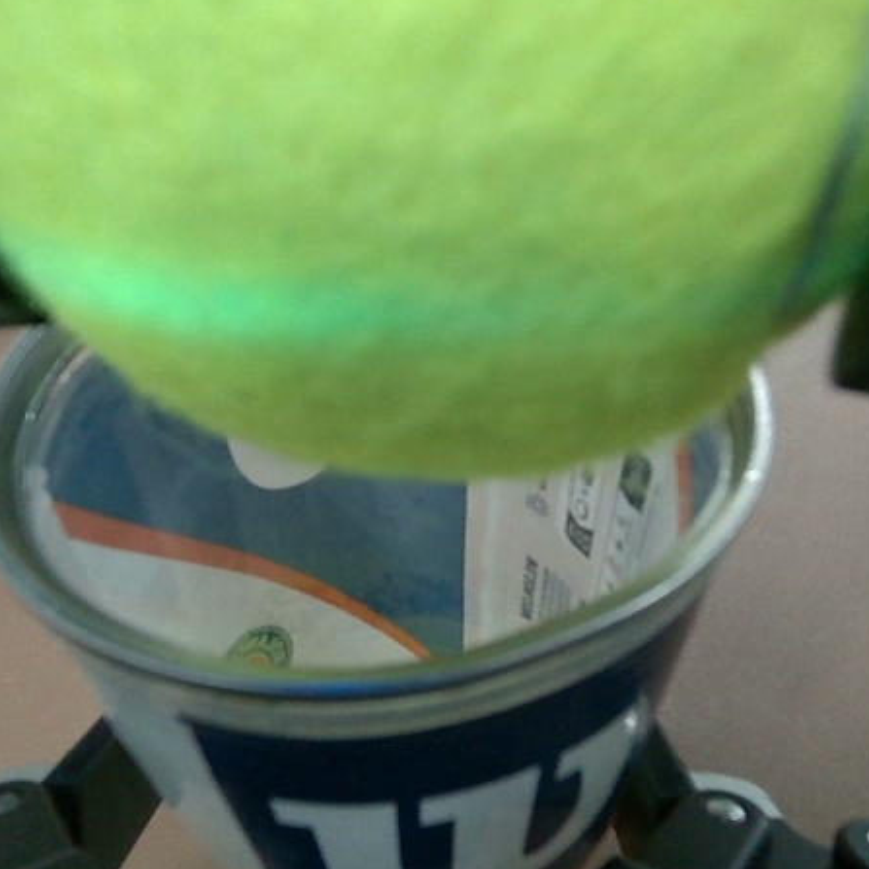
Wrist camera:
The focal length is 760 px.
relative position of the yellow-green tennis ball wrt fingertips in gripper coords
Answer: Right by 0.4 inches, up by 3.5 inches, back by 3.9 inches.
